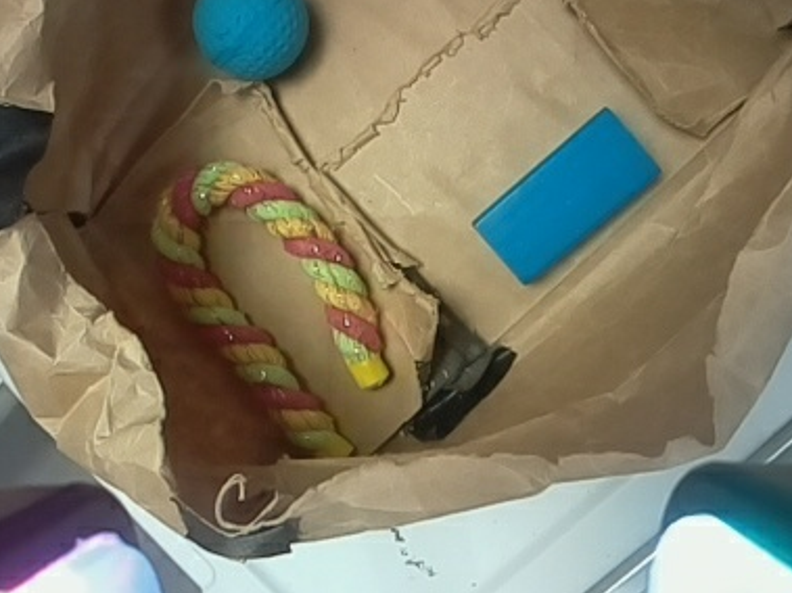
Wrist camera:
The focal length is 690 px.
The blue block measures 0.031 m across.
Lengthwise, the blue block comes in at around 0.063 m.
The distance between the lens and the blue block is 0.243 m.
